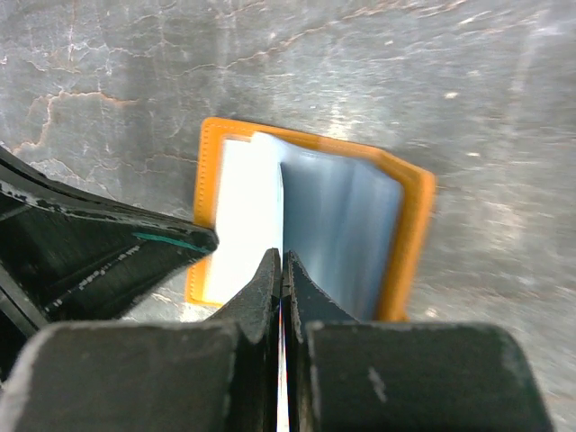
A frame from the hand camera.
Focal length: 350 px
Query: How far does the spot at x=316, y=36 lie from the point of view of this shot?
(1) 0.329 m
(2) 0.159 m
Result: 2
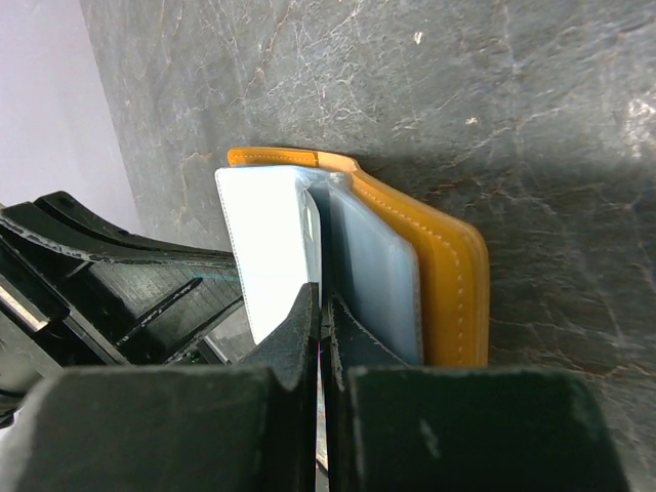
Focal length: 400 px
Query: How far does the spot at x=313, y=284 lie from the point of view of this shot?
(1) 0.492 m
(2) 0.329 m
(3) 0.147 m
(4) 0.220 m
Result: 3
